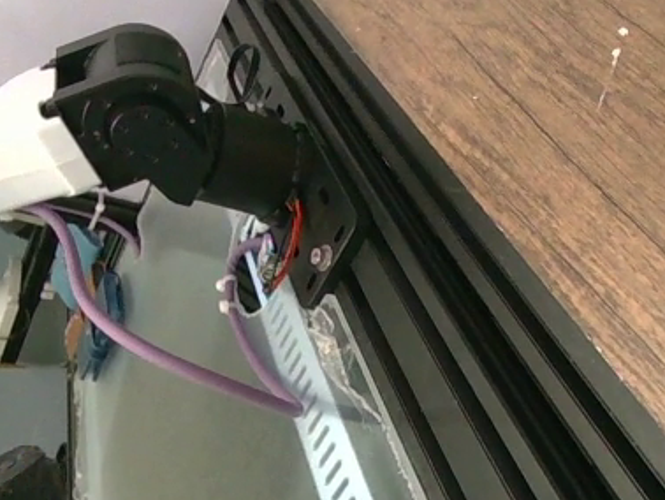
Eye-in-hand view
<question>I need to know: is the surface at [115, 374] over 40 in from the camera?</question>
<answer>no</answer>
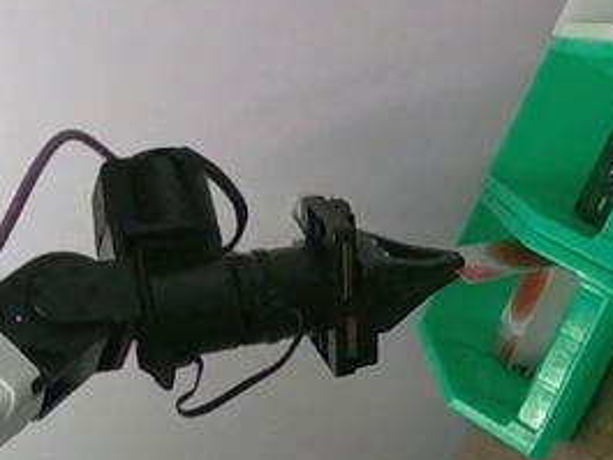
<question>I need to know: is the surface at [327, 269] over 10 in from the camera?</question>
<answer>yes</answer>
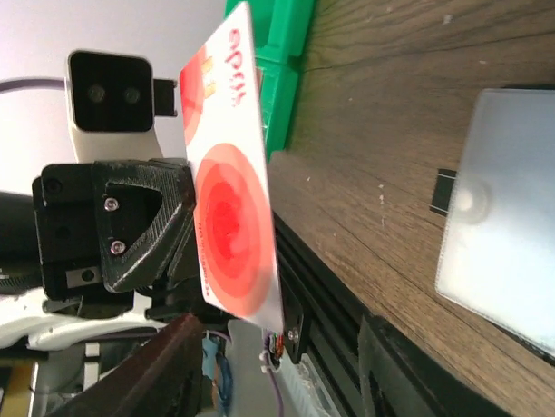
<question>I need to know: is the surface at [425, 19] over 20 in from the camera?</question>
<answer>no</answer>
